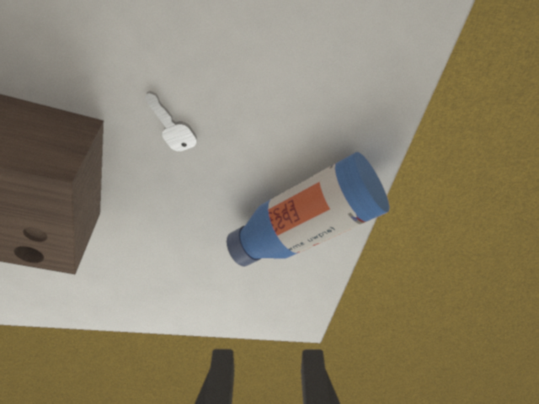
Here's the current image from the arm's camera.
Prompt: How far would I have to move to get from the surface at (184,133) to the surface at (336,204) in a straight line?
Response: 0.110 meters

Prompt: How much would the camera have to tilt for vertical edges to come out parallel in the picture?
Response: 44 deg

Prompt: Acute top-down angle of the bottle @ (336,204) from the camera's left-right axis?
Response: 39 deg

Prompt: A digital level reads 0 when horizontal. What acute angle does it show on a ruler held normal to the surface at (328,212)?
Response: 60 deg

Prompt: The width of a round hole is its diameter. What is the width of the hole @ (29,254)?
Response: 0.019 meters

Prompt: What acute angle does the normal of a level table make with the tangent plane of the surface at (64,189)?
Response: 90 deg

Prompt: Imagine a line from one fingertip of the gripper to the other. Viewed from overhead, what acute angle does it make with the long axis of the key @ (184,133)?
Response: 66 deg

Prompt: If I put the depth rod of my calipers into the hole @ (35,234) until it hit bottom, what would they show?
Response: 0.003 meters

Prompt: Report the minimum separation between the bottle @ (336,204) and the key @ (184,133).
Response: 0.066 meters

